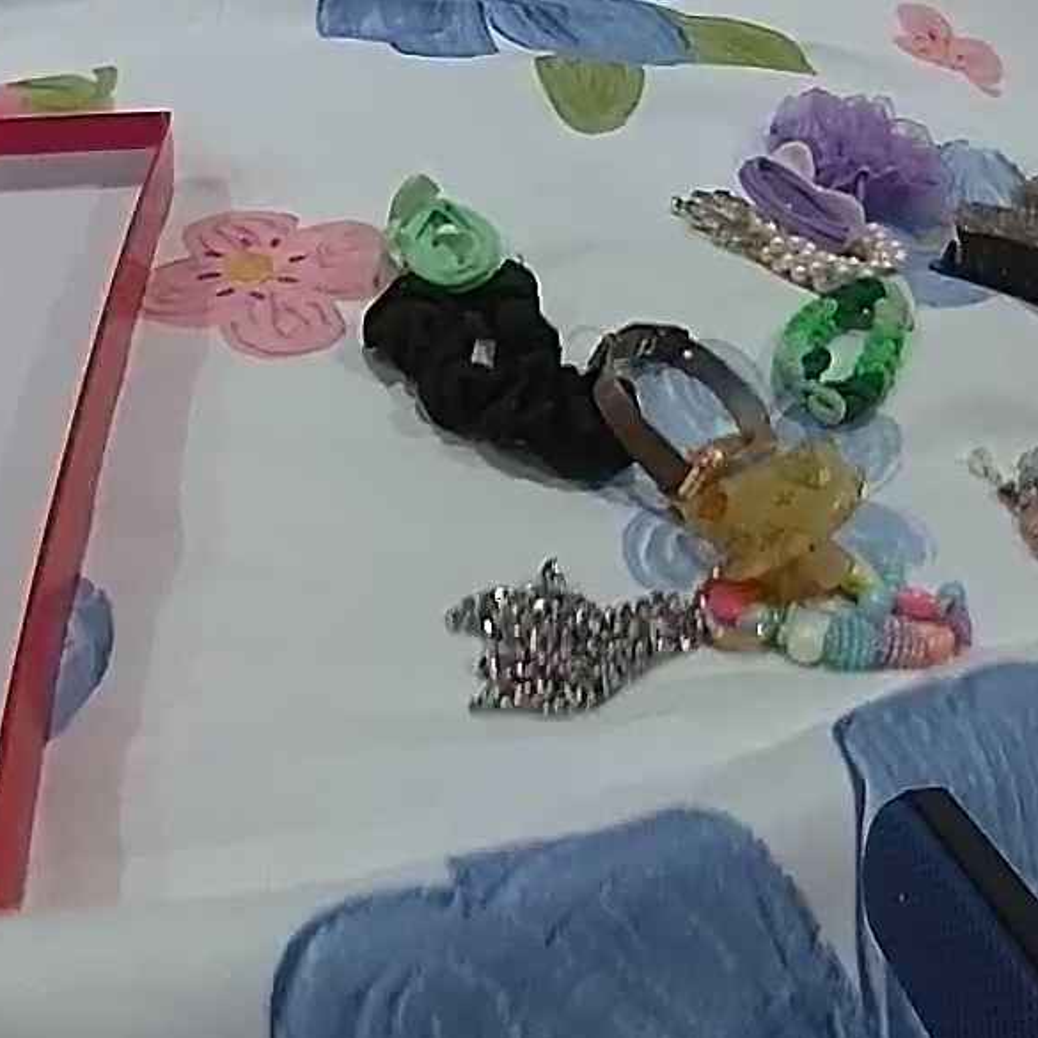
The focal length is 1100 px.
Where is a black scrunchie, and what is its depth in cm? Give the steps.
Pixel: (481, 353)
Edges: (430, 419), (560, 348)
Apparent size = sqrt((560 - 430)**2 + (419 - 348)**2) = 148 px
Actual size ~ 4.2 cm
Depth = focal length * actual size / apparent size = 1100 * 4.2 / 148 = 31.2 cm
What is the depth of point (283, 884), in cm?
20.0
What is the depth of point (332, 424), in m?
0.300
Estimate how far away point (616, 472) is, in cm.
29.7
